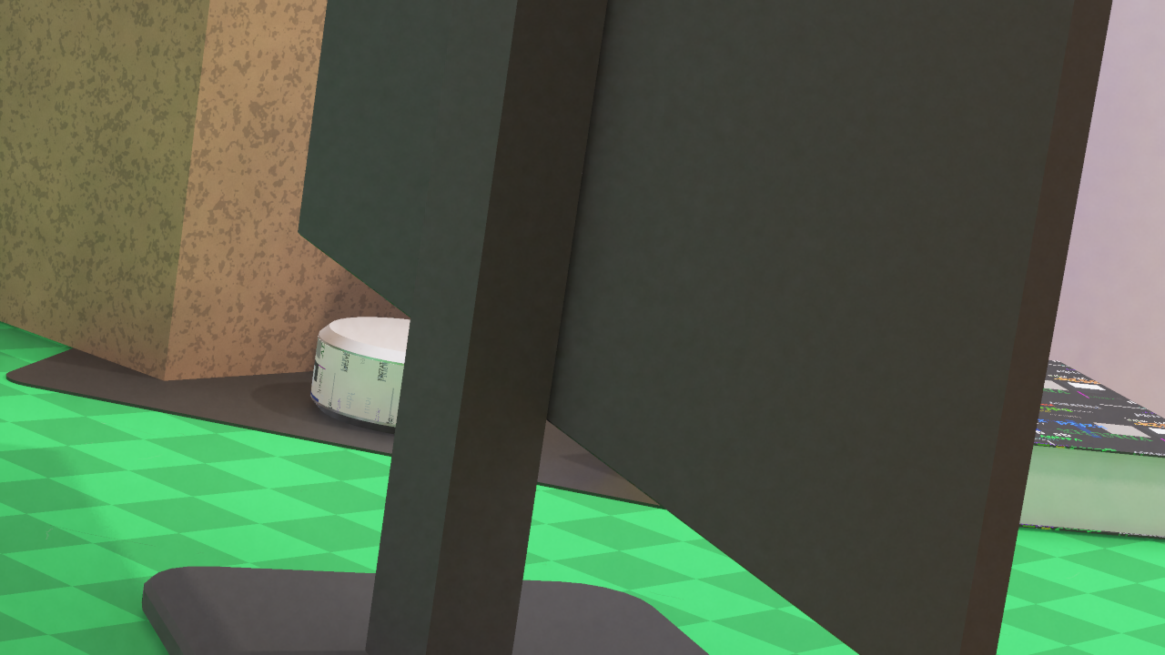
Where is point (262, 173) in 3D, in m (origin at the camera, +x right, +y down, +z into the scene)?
(-0.139, -0.067, 1.173)

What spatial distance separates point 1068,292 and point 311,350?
2.892m

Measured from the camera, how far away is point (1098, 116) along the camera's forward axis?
3940mm

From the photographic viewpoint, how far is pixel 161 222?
1154 mm

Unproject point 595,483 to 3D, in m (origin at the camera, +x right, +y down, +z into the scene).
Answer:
(0.005, 0.063, 1.085)

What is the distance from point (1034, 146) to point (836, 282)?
3.27 inches

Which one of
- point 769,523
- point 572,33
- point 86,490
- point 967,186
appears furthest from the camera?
point 86,490

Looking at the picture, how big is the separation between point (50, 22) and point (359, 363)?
0.737ft

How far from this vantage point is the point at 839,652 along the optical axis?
0.900 meters

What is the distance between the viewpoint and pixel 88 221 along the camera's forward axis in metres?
1.187

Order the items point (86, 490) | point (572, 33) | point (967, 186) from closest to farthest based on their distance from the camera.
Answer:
1. point (967, 186)
2. point (572, 33)
3. point (86, 490)

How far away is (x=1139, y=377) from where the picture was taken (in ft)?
13.232

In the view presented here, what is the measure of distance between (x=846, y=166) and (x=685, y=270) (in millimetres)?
87

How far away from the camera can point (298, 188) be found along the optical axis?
119.0cm

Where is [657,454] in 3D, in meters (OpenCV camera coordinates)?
(0.019, 0.031, 0.666)

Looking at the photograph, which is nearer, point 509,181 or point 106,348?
point 509,181

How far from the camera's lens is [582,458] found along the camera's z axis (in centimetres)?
112.5

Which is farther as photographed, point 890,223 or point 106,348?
point 106,348

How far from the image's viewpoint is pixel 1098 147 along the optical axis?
3949 mm

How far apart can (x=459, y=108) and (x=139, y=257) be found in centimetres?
44.6

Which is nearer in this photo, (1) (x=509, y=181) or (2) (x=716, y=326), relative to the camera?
(2) (x=716, y=326)

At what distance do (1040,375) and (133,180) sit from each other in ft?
2.347

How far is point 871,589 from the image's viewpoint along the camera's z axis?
0.554 meters
